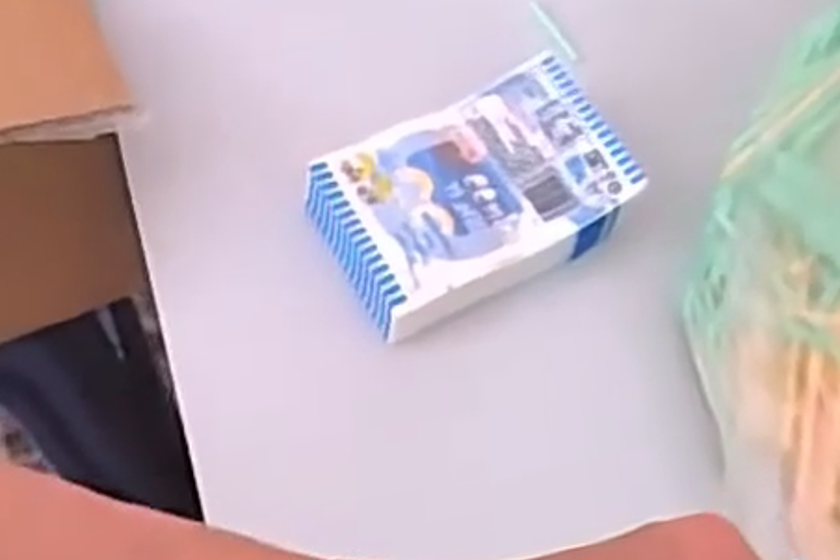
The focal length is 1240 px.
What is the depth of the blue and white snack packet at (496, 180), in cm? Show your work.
Edge pixels: (336, 262), (615, 131)
Actual size: about 11.0 cm
Size in the image = sqrt((615 - 336)^2 + (262 - 131)^2) = 308 px
Depth = focal length * actual size / size in the image = 1240 * 11.0 / 308 = 44.3 cm
